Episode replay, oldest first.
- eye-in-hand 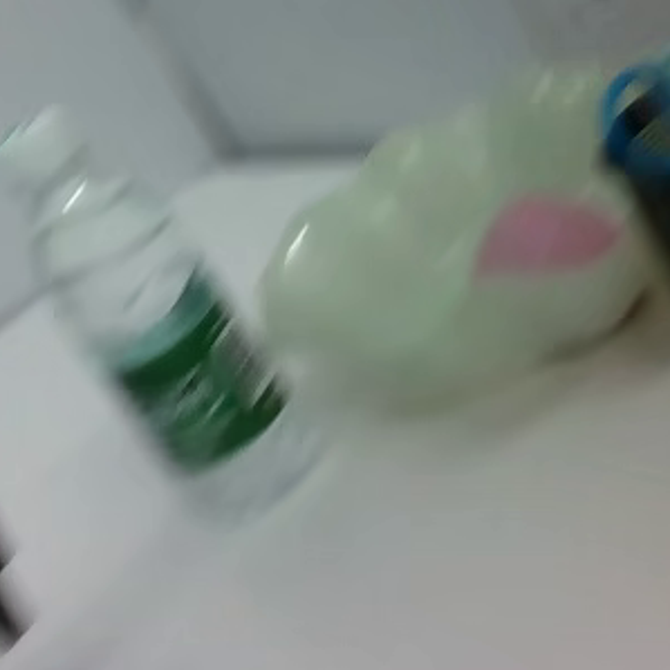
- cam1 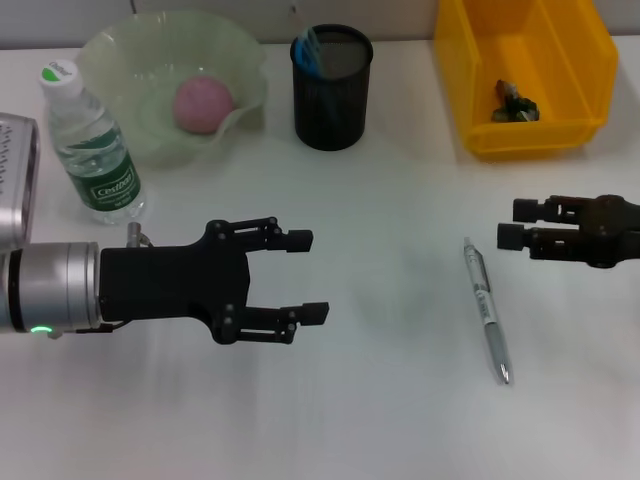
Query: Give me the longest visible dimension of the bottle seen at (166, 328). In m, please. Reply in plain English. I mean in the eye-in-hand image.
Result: close to 0.178 metres
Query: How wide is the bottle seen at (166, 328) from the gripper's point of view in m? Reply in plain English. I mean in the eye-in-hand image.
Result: Just about 0.058 metres.
